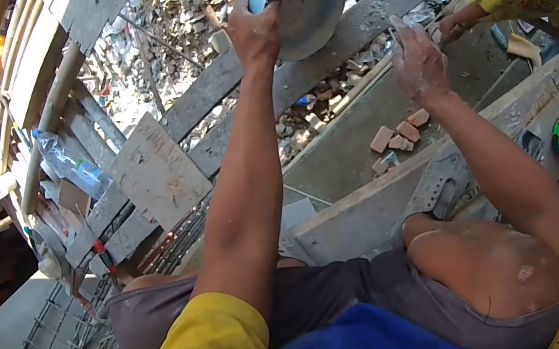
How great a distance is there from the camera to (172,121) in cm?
59.8

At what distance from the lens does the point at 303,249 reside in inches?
24.47

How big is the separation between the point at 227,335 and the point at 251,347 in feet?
0.080

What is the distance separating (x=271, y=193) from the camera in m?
0.343

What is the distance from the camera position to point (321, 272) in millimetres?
438

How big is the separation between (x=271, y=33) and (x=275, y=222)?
0.761 feet

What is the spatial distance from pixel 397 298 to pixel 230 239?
7.24 inches

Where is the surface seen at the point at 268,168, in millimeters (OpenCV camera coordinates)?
(-13, -7, 346)

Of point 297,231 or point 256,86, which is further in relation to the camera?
point 297,231

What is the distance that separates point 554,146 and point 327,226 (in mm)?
527

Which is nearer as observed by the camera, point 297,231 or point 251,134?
point 251,134

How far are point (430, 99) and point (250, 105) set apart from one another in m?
0.254

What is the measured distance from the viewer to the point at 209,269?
28.9 cm

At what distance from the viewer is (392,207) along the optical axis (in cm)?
56.2

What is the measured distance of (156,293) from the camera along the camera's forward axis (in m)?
0.286

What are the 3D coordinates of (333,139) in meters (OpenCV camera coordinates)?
(0.438, -0.282, 2.391)

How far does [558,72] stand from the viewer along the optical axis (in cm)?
39.1

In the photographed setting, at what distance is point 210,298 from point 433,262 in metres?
0.209

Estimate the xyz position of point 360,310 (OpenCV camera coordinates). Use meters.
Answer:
(0.087, 0.159, 0.311)

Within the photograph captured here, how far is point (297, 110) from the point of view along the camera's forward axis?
2440mm
